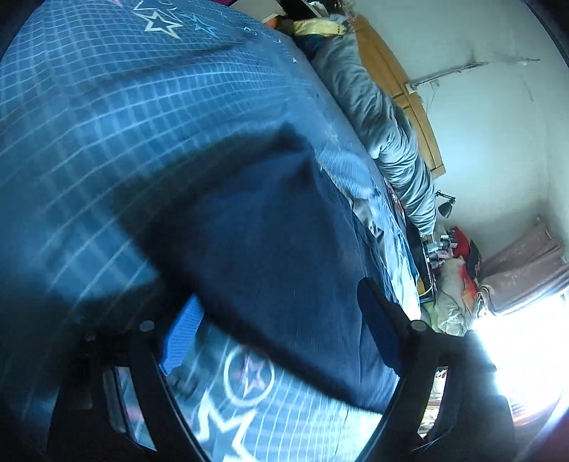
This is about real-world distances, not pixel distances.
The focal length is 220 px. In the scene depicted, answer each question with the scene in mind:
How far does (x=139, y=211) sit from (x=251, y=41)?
1.375ft

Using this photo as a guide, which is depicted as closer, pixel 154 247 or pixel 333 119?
pixel 154 247

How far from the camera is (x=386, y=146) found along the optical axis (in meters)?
1.035

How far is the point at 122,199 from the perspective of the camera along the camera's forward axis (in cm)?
8.2

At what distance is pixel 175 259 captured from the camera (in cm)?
9.7

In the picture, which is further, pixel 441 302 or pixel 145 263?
pixel 441 302

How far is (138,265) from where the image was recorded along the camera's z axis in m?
0.084

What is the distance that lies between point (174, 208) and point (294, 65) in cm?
63.2

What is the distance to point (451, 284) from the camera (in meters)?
1.460

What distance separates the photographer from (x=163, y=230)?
0.325 feet

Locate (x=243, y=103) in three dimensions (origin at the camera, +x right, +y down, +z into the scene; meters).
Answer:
(-0.040, -0.132, 0.203)

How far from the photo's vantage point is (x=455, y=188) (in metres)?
1.616

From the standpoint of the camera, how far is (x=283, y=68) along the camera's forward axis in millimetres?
395

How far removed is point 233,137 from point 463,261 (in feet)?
7.506

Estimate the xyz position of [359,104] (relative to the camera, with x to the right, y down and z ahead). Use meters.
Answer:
(0.409, -0.649, 0.968)

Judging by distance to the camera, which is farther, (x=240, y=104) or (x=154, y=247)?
(x=240, y=104)

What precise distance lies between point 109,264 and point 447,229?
2.593 m

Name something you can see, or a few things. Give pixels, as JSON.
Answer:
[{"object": "window", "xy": [526, 340]}, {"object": "star-print bedspread", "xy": [106, 117]}]
